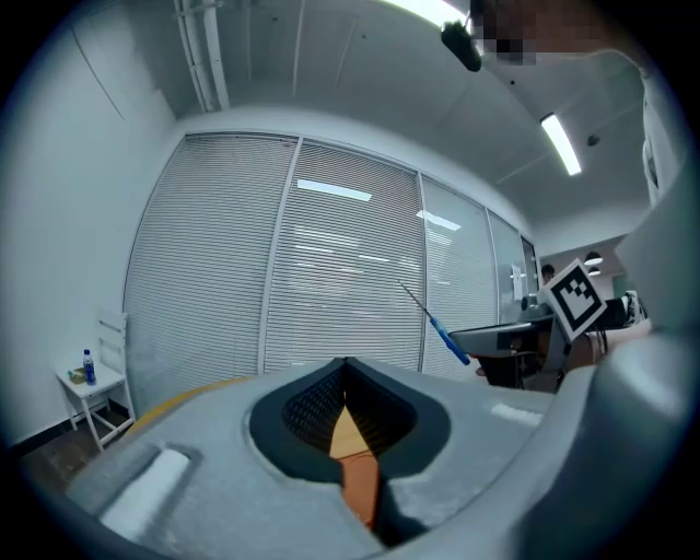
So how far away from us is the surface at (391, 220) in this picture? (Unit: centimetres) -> 120.9 centimetres
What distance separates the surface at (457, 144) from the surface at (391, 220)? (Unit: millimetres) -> 2052 millimetres
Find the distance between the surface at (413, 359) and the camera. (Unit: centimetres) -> 110.0 centimetres
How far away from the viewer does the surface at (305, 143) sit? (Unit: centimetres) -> 111.4 centimetres
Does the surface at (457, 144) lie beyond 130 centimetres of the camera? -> yep
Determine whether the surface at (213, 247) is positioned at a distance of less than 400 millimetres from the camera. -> nope
